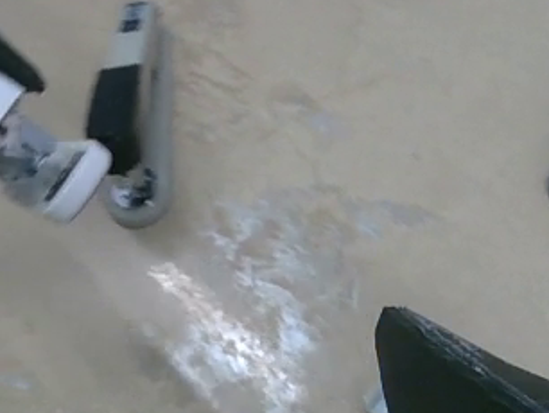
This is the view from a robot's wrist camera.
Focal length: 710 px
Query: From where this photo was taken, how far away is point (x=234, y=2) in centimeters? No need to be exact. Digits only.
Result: 48
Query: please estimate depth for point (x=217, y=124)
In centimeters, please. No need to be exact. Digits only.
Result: 43
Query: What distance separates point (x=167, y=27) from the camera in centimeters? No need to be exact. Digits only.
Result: 48
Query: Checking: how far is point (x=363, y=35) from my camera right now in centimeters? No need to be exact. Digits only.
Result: 45
